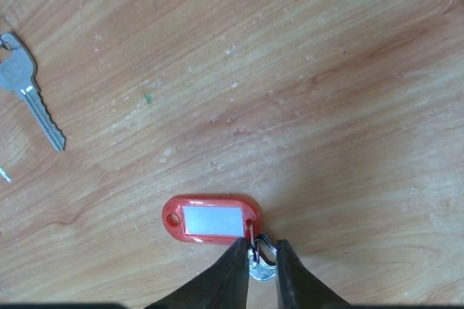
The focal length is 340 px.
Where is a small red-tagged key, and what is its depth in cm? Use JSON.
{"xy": [194, 218], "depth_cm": 15.7}
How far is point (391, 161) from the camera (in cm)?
12.7
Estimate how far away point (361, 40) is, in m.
0.116
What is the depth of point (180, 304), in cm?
7.8
